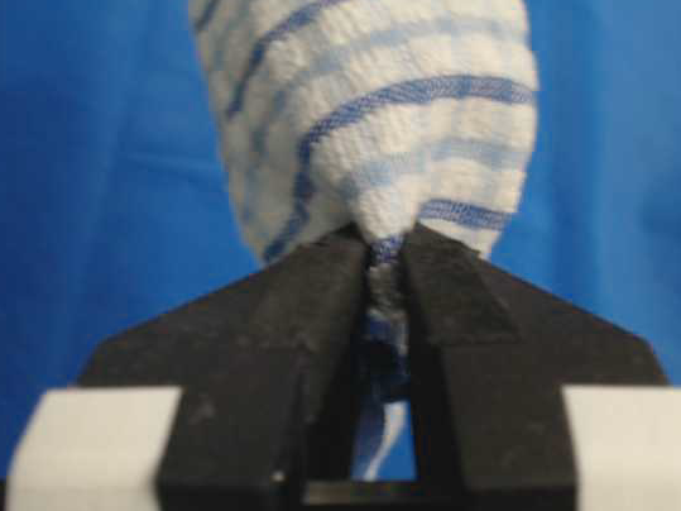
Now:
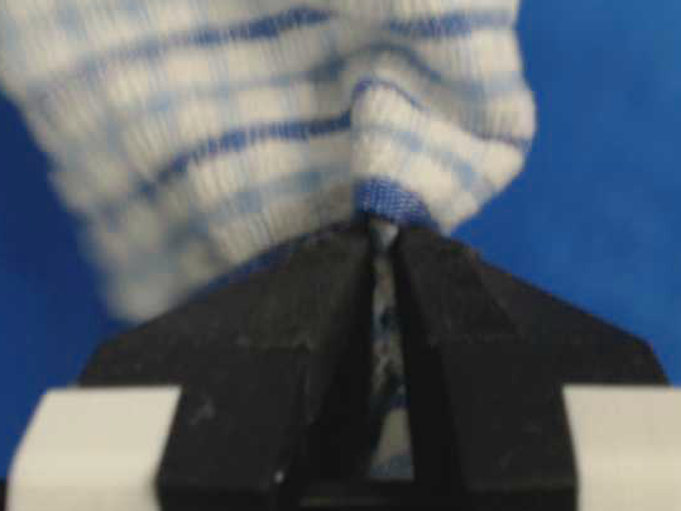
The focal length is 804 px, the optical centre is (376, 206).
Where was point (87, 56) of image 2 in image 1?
hidden
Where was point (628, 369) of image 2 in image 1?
on the gripper
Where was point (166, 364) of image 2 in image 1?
on the gripper
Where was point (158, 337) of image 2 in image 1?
on the gripper
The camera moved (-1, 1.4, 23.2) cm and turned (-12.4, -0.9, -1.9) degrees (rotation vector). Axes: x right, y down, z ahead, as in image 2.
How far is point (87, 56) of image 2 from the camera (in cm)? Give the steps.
Same point in image 1: hidden, so can't triangulate
Estimated depth ≈ 15.3 cm
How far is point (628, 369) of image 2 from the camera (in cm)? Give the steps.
Same point in image 1: it moves with the camera, so can't triangulate
Estimated depth ≈ 6.8 cm
